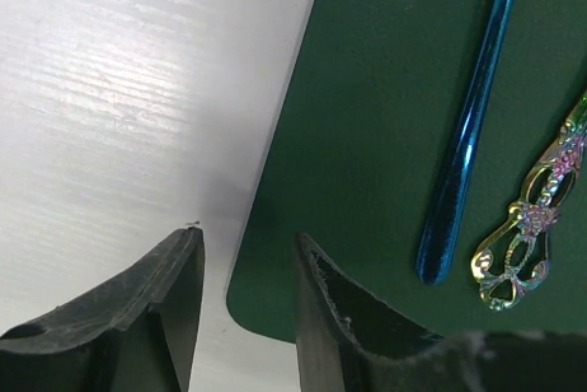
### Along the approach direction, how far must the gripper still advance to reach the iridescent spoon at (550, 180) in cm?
roughly 1.2 cm

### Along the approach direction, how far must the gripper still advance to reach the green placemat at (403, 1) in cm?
roughly 3.6 cm

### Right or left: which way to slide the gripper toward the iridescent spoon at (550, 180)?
right

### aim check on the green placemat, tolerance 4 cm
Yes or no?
no

